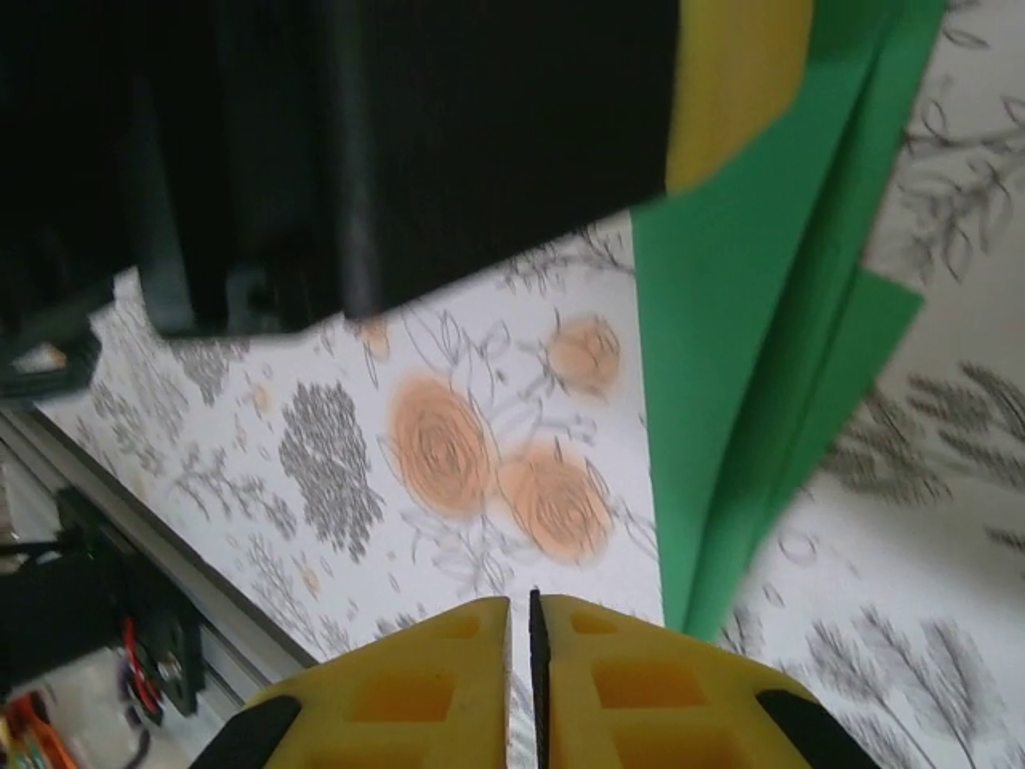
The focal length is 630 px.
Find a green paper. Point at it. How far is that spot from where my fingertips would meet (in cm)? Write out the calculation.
Where the fingertips would meet: pixel (525, 622), depth ≈ 9.3 cm
Green paper: pixel (716, 247), depth ≈ 11.4 cm
Forward = object depth - fingertip depth = 11.4 - 9.3 = 2.1 cm
Right of the fingertips ≈ 3.5 cm
Down from the fingertips ≈ -6.1 cm
Straight-line distance = √(forward² + right² + down²) = √(2.1² + 3.5² + (-6.1)²) = 7.3 cm
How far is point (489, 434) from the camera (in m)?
0.162
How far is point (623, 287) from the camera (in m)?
0.129
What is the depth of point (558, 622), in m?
0.079
